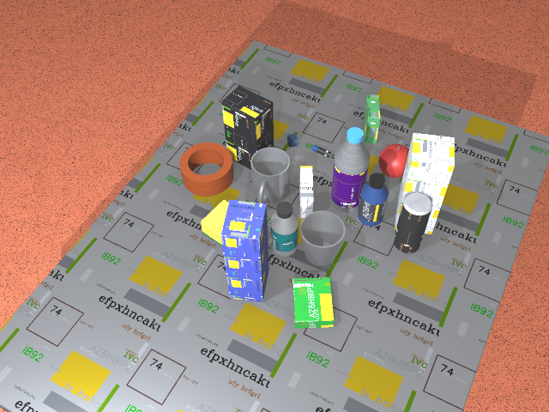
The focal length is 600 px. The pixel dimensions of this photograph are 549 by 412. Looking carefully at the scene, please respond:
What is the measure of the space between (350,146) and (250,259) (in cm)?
29.2

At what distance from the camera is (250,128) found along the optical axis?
3.986 feet

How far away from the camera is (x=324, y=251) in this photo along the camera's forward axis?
43.73 inches

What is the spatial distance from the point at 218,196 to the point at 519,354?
3.552 feet

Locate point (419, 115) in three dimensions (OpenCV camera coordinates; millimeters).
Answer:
(341, -212, 1417)

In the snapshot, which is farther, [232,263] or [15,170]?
[15,170]

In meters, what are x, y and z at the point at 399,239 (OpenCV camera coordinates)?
(0.239, 0.063, 1.158)

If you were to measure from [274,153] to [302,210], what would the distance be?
136mm

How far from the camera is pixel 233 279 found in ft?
3.510

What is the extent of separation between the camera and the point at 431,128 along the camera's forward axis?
1.391 m

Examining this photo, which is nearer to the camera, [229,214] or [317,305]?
[229,214]

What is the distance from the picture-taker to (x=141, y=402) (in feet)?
3.313

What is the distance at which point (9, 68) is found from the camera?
2607 mm

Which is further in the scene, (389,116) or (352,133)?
(389,116)

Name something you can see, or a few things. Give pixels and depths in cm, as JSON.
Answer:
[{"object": "box", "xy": [246, 250], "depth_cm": 98.8}, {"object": "bottle", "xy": [373, 200], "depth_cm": 116.0}]

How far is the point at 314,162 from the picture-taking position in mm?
1331

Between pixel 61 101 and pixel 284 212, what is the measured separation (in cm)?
169.8

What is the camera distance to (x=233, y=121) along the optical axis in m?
1.234
